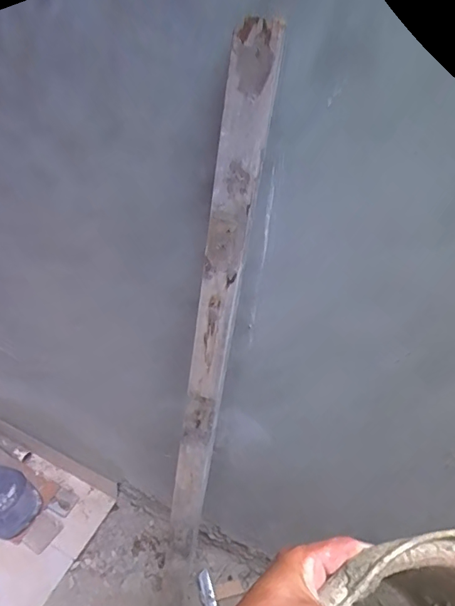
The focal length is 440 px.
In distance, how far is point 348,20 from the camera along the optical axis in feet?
1.538

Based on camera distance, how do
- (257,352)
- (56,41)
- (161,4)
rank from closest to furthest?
(161,4) < (56,41) < (257,352)

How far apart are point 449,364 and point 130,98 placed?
23.47 inches

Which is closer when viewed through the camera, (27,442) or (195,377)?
(195,377)

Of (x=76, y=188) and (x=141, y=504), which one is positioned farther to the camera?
(x=141, y=504)

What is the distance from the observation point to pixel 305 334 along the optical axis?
0.748 meters

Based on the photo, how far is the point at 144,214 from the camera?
0.845 metres

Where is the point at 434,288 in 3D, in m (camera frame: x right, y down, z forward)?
(0.279, -0.019, 0.595)

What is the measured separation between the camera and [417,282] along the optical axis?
1.995 ft

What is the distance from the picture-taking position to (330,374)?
0.765 m

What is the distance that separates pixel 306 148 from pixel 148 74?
0.252 m

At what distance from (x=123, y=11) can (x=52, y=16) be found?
10.5 centimetres

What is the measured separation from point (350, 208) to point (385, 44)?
0.198 meters

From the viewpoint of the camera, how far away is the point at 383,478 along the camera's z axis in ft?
2.657

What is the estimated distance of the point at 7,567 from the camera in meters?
1.226

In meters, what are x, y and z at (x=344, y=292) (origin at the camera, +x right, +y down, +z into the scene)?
(0.181, -0.016, 0.682)

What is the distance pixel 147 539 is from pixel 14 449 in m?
0.514

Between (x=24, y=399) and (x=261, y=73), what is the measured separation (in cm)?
135.6

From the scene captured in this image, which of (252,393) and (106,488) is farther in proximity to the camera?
(106,488)

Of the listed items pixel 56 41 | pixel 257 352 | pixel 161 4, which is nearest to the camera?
pixel 161 4

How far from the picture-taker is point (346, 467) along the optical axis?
847 millimetres

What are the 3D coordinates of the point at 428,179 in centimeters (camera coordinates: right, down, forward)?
(24.4, -15.0, 53.4)

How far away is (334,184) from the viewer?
1.925 ft
